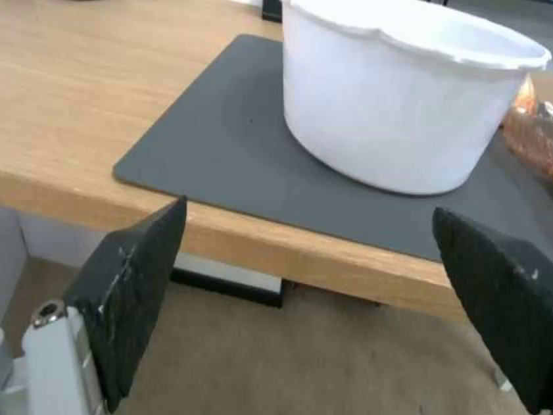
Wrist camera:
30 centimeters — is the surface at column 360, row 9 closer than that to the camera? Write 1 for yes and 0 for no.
0
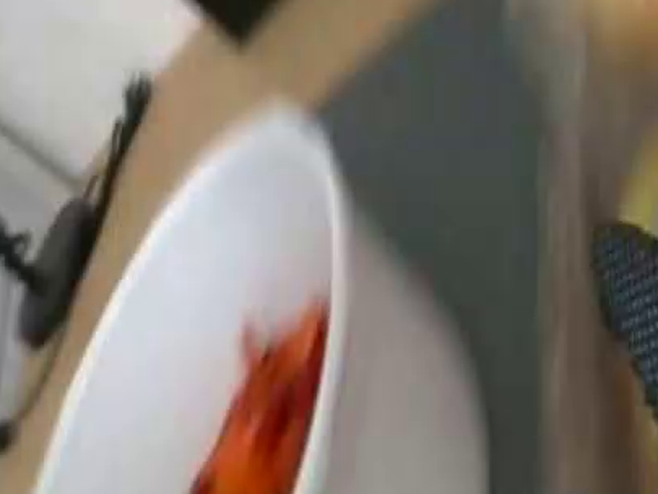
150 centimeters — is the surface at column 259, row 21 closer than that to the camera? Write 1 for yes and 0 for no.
1
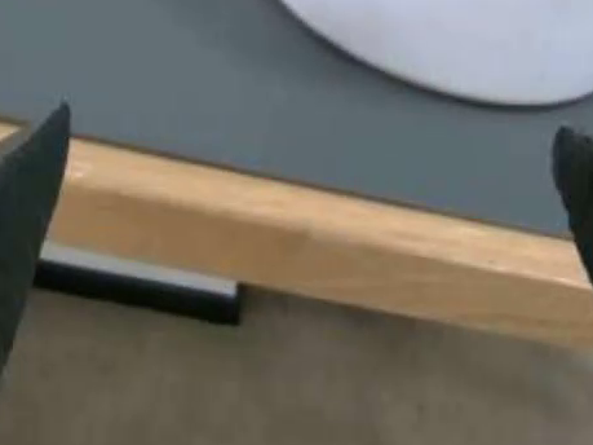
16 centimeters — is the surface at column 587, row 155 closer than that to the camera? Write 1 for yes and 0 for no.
1
